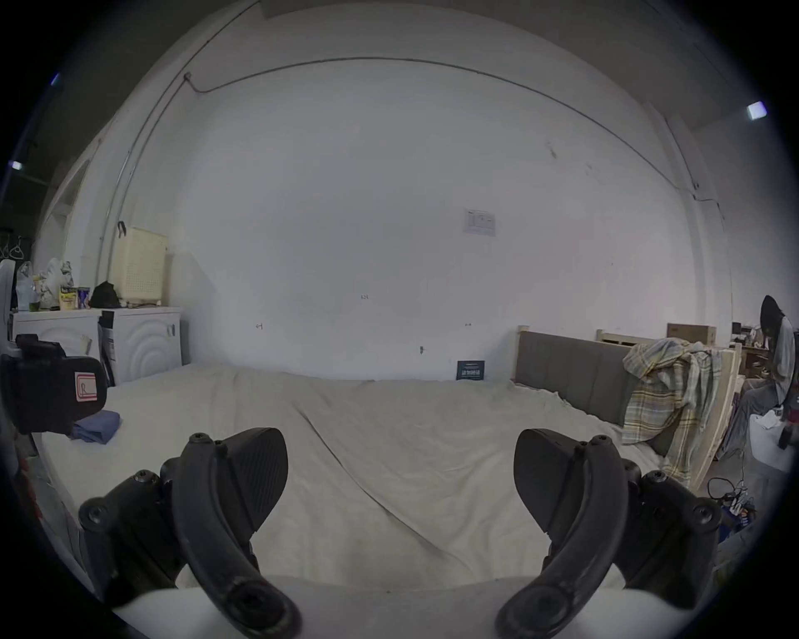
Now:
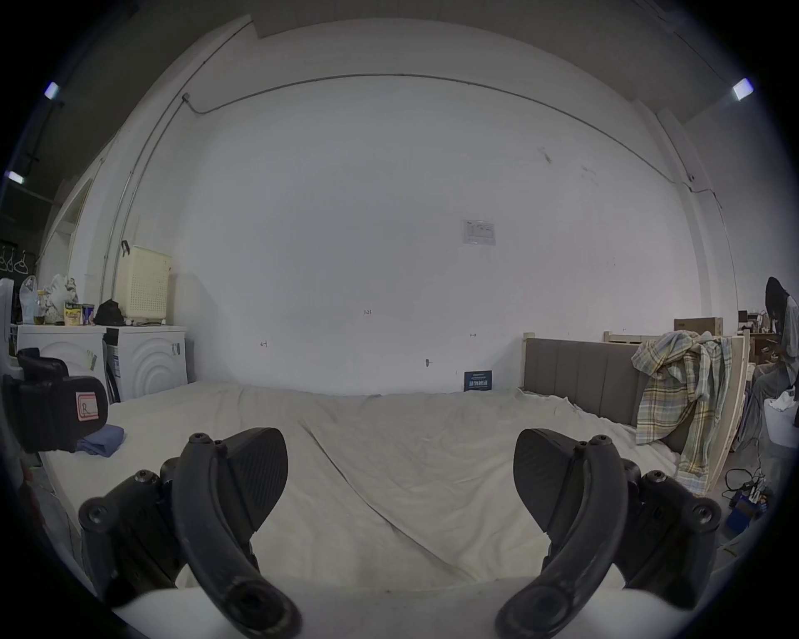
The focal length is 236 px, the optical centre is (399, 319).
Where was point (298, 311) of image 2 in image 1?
[294, 294]
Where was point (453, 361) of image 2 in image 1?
[447, 349]
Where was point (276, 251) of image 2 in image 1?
[275, 234]
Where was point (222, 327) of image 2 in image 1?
[218, 309]
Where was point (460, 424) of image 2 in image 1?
[452, 413]
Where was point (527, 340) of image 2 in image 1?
[521, 333]
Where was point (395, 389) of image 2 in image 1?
[389, 375]
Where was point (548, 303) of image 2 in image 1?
[543, 297]
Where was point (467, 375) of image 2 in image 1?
[460, 363]
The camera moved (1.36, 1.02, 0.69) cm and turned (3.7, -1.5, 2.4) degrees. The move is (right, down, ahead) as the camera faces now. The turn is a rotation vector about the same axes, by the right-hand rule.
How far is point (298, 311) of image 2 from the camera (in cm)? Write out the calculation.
In image 1: (294, 294)
Lens distortion: small
With the camera's turn undone = (294, 294) rotated by (-3.7, 1.5, -2.4) degrees = (301, 314)
Shift in x = 301 - 298 = 3 px, too small to triangulate
Estimated depth ≈ 130.6 cm
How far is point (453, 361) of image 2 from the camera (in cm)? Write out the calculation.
In image 1: (447, 349)
Lens distortion: small
With the camera's turn undone = (447, 349) rotated by (-3.7, 1.5, -2.4) degrees = (456, 363)
Shift in x = 456 - 453 = 3 px, too small to triangulate
Estimated depth ≈ 133.3 cm
